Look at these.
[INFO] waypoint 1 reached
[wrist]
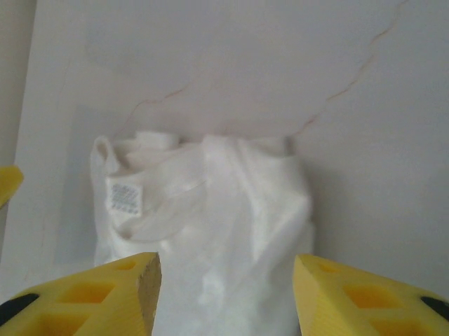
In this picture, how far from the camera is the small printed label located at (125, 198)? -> 21.1 cm
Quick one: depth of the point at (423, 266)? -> 12.8 cm
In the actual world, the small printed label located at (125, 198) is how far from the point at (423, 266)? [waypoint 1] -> 19.0 cm
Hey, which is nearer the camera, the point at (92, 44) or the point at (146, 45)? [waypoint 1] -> the point at (146, 45)
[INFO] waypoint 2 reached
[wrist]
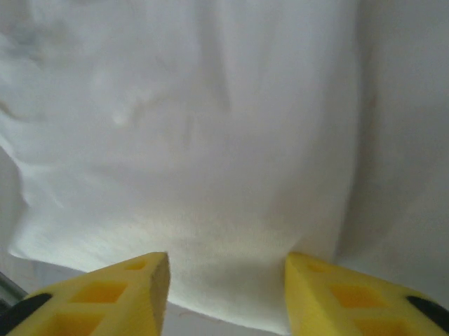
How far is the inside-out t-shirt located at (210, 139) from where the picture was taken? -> 9.9 cm
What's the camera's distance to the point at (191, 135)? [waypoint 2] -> 10.3 cm
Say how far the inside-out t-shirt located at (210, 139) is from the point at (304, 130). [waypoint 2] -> 3.3 cm
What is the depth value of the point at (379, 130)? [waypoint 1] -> 14.5 cm
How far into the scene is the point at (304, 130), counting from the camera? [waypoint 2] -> 8.3 cm
